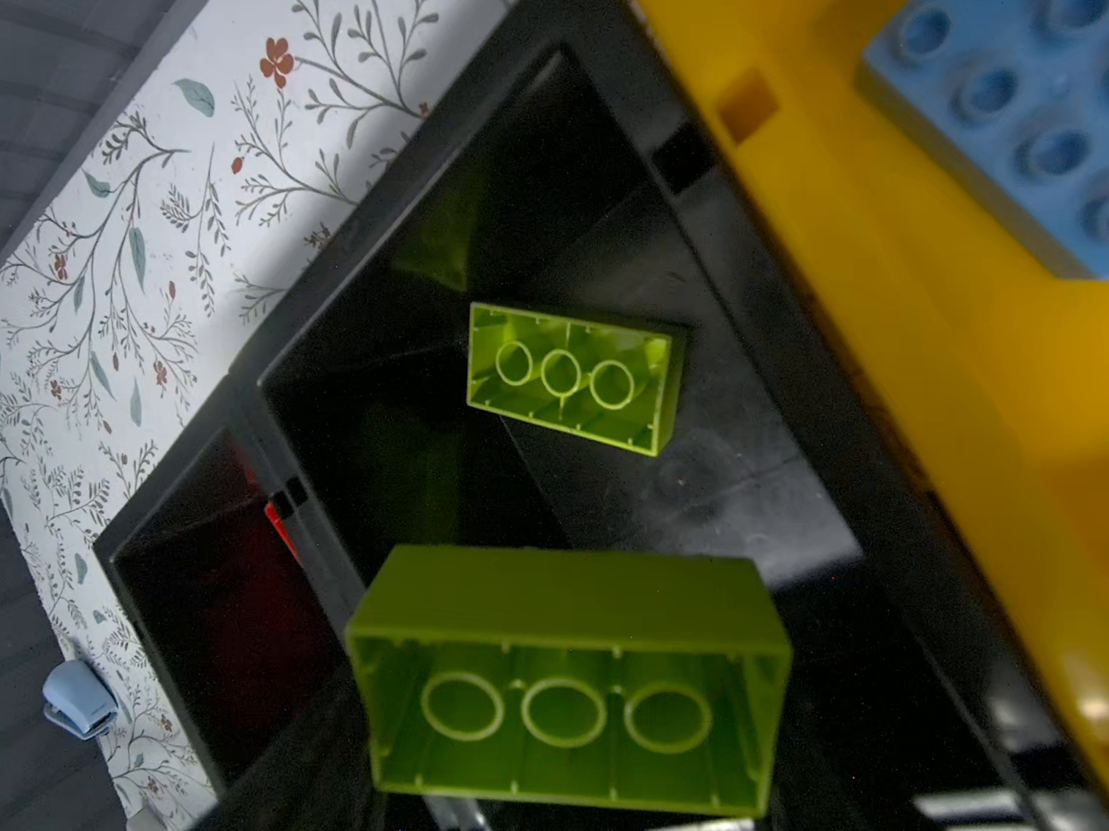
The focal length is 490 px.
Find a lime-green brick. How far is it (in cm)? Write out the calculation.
Location: (583, 378)
Edges: (468, 363), (677, 397)
Size in pixels = sqrt((677 - 468)^2 + (397 - 363)^2) = 212 px
Real size: about 6.6 cm
Distance = focal length * real size / size in pixels = 490 * 6.6 / 212 = 15.3 cm
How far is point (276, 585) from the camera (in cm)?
21.0
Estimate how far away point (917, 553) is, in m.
0.065
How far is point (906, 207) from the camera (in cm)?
11.8
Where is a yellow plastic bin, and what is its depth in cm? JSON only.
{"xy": [1095, 408], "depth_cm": 11.1}
